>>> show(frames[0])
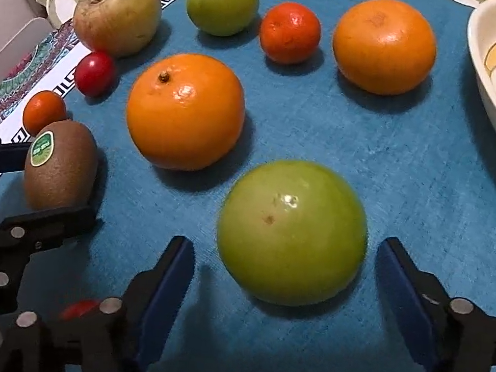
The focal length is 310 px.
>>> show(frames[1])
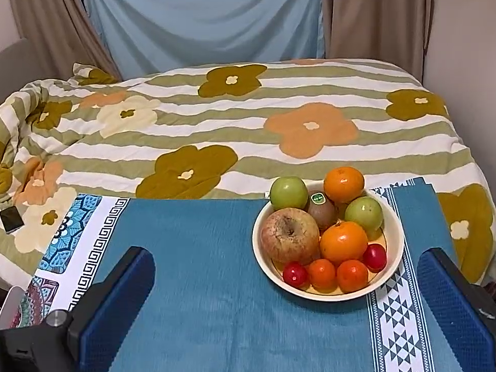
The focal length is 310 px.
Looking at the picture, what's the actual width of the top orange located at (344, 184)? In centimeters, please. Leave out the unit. 6
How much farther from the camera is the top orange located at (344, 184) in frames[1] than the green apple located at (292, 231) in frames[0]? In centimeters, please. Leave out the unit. 34
